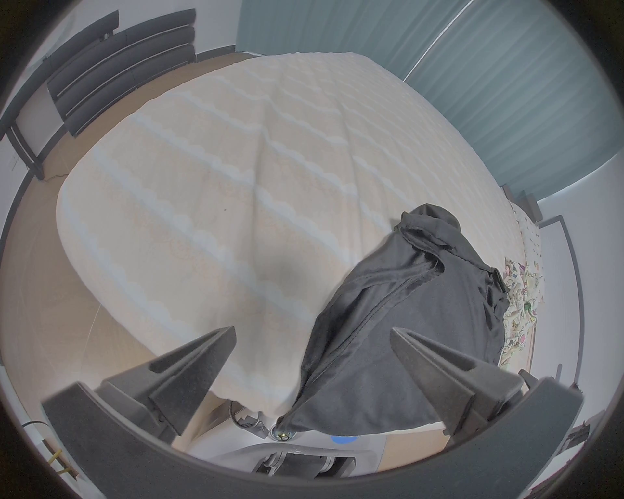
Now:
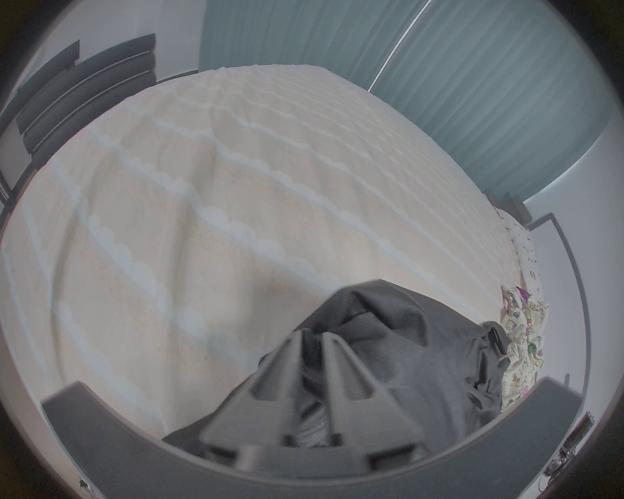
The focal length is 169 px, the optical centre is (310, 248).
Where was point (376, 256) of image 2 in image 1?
[429, 198]
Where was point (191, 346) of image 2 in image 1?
[365, 216]
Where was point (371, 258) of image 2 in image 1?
[427, 199]
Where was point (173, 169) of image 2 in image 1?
[326, 128]
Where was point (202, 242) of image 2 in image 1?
[359, 171]
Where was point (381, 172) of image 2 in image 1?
[426, 155]
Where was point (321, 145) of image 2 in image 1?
[393, 132]
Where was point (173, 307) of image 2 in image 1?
[355, 196]
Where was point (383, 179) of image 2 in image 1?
[428, 159]
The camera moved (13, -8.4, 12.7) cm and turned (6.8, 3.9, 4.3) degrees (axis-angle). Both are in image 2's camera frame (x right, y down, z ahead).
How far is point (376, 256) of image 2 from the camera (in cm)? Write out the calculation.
Match in image 1: (429, 198)
Lens distortion: too large to triangulate
Depth ≈ 17.0 cm
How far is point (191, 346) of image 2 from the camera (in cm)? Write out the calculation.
Match in image 1: (365, 216)
Lens distortion: too large to triangulate
Depth ≈ 8.6 cm
